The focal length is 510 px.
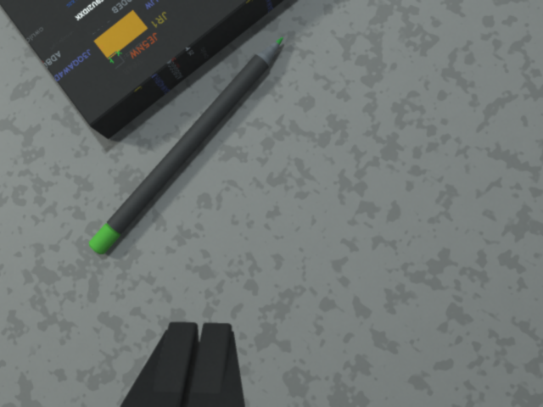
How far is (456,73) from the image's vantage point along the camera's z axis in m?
0.241

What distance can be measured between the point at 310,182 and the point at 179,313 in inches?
3.35

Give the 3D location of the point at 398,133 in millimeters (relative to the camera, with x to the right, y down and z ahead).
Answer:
(58, -32, 239)

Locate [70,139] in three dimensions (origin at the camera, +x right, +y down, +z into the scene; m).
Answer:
(-0.101, -0.032, 0.255)

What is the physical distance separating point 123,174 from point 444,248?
15.3 centimetres

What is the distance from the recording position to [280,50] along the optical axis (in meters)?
0.252

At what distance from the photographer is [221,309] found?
23.3 cm

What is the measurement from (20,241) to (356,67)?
183 millimetres

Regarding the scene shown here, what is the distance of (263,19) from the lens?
0.255 m

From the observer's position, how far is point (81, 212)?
24.8cm

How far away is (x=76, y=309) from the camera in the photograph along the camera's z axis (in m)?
0.240

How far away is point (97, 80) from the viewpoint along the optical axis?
0.235m

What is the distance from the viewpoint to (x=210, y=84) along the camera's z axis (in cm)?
25.2

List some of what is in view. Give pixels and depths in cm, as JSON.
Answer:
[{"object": "pen", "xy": [182, 150], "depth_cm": 23.9}]

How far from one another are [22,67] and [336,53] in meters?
0.162
